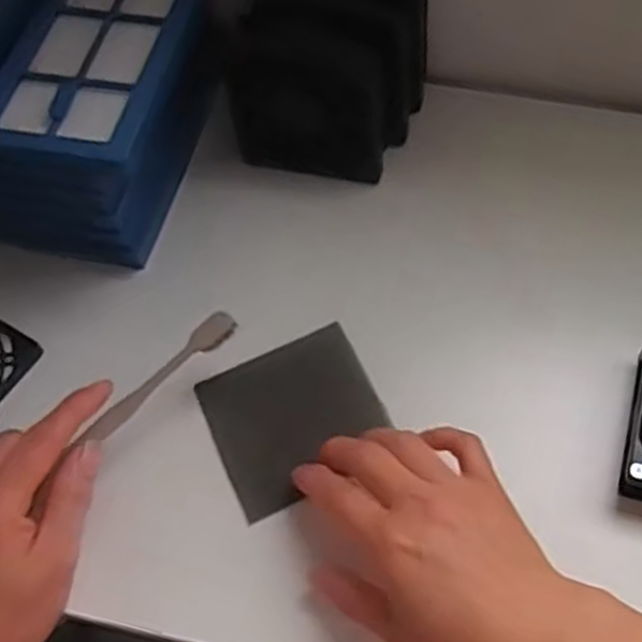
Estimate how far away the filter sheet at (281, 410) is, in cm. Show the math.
Opposite edges: (218, 455), (372, 386)
True span ≈ 9.6 cm
Apparent span = √((372 − 218)² + (455 − 386)²) = 169 px
Focal length ≈ 800 px
Depth = focal length × true span / apparent span = 800 × 9.6 / 169 = 45.4 cm
